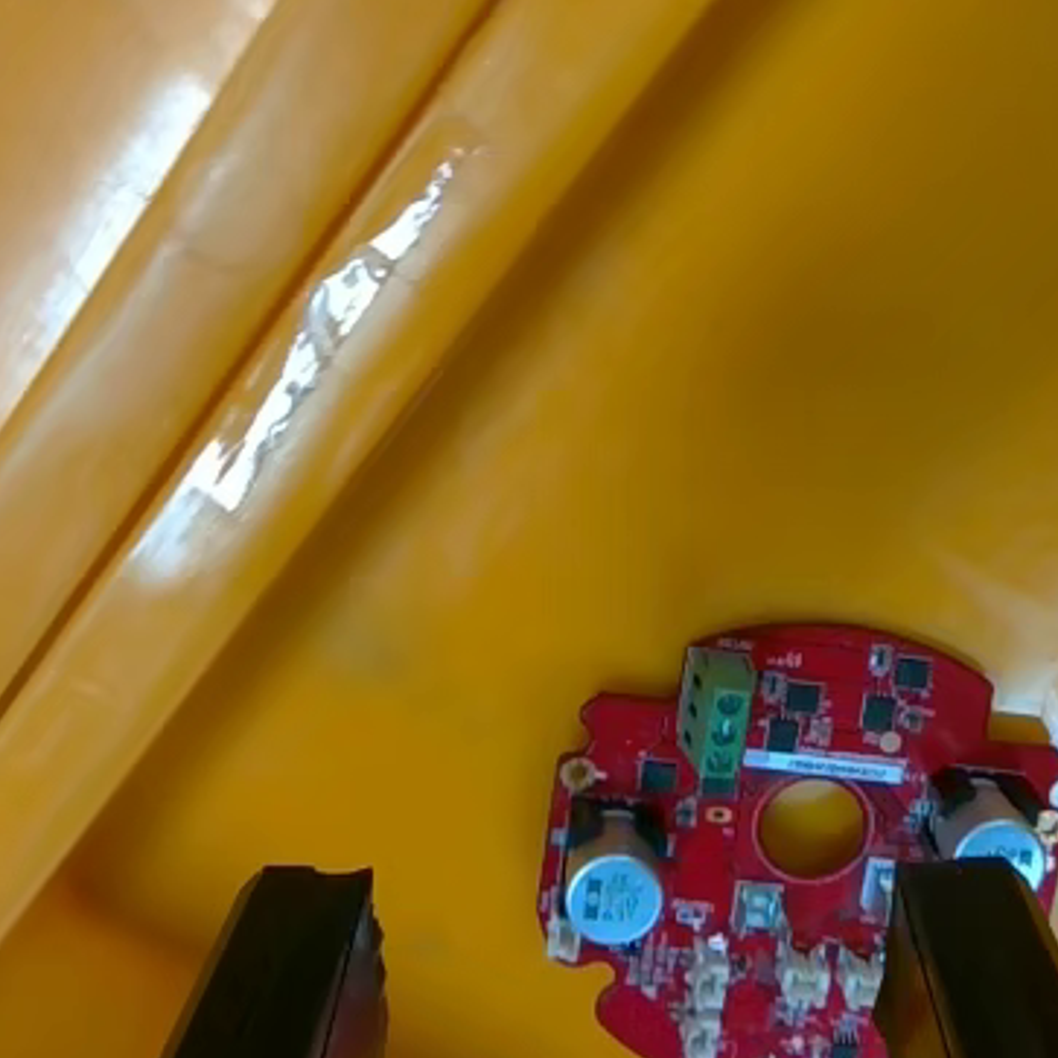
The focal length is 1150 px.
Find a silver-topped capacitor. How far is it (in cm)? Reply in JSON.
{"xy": [610, 887], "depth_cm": 18.2}
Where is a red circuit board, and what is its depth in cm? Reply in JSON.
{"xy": [878, 718], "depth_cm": 19.6}
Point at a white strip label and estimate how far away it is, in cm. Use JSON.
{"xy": [756, 756], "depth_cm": 19.7}
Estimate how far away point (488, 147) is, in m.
0.109
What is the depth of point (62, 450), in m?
0.118
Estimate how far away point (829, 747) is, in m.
0.198
